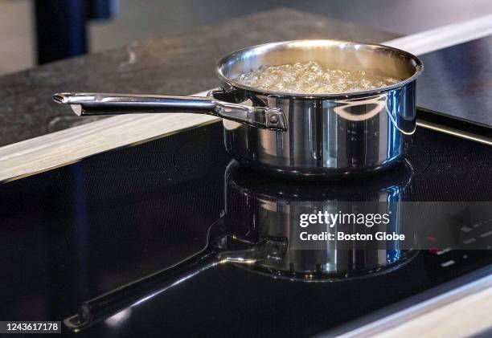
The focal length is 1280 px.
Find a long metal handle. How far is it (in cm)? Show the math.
Pixel: (172, 106)
Endpoints: (53, 98), (284, 117)
Apparent size = √((284 - 53)² + (117 - 98)²) = 232 px
True size ≈ 20.1 cm
Depth = focal length · true size / apparent size = 1280 · 20.1 / 232 = 110.9 cm
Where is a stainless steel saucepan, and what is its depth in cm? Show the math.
Pixel: (294, 114)
Endpoints: (56, 101), (413, 114)
Apparent size = √((413 - 56)² + (114 - 101)²) = 357 px
True size ≈ 31.4 cm
Depth = focal length · true size / apparent size = 1280 · 31.4 / 357 = 112.6 cm
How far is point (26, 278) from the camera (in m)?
1.003
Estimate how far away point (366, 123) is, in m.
1.118
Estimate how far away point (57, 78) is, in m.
1.581
